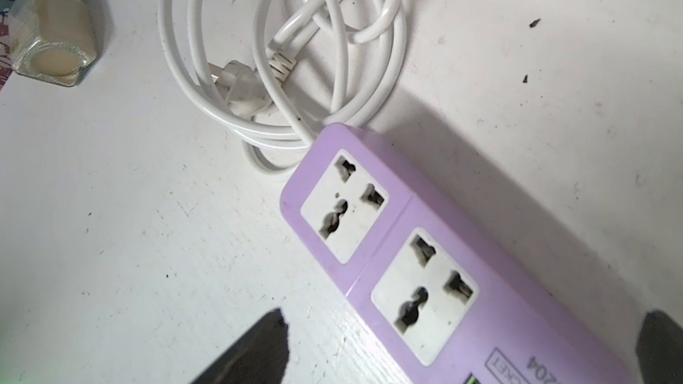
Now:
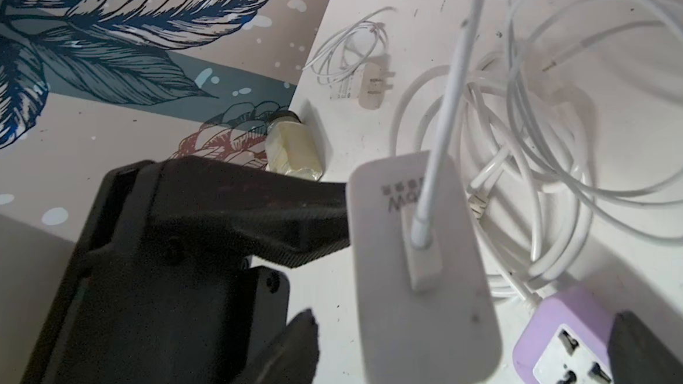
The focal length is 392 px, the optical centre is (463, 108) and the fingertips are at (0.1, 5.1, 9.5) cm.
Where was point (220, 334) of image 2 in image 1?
out of view
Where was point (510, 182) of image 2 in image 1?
[324, 39]
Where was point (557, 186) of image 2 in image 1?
[369, 33]
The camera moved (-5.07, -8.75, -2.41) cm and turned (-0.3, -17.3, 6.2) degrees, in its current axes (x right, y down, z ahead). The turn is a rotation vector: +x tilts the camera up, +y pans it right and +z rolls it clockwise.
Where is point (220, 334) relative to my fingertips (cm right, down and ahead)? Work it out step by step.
Match in image 1: out of view, so can't triangulate
Depth by eye ≈ 13.3 cm
Right of the camera ≈ -8.3 cm
Down from the camera ≈ 7.2 cm
From the fingertips = (right, down, depth) - fingertips = (-8.3, 7.2, 13.3) - (0.1, 5.1, 9.5) = (-8.4, 2.1, 3.8) cm
Between the fingers? no
